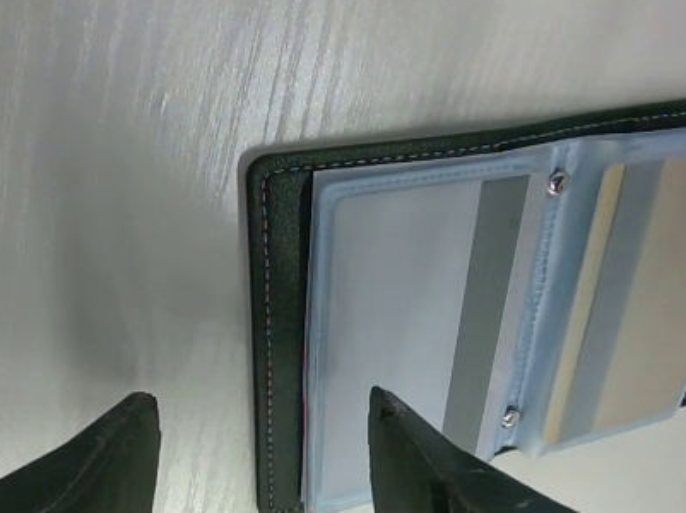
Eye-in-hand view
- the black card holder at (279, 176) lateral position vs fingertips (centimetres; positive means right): +0.3
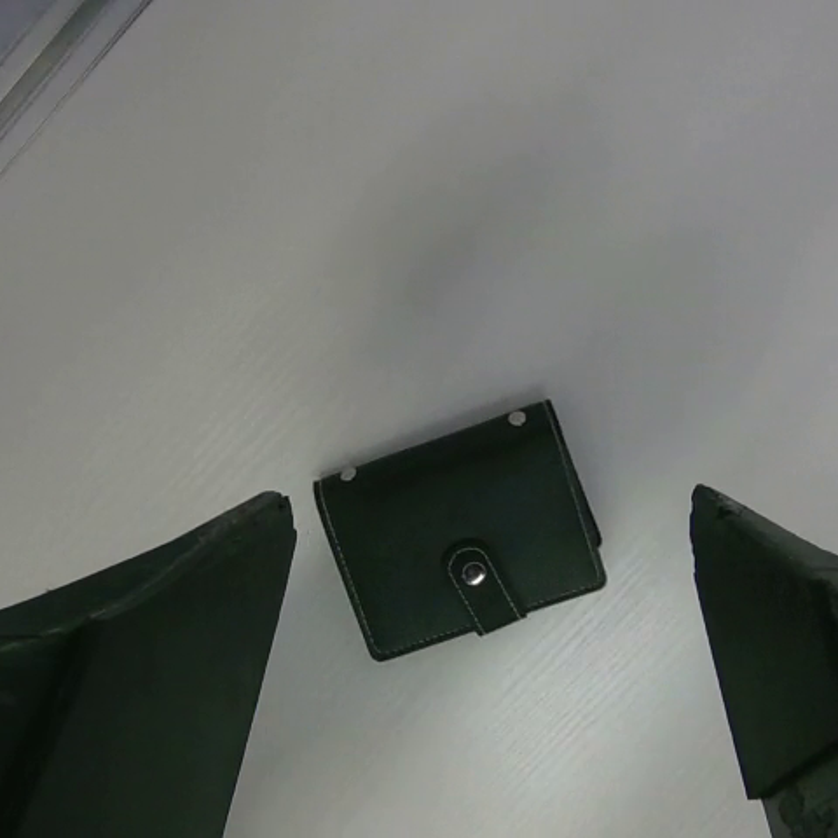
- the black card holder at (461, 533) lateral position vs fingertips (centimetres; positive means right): -1.1
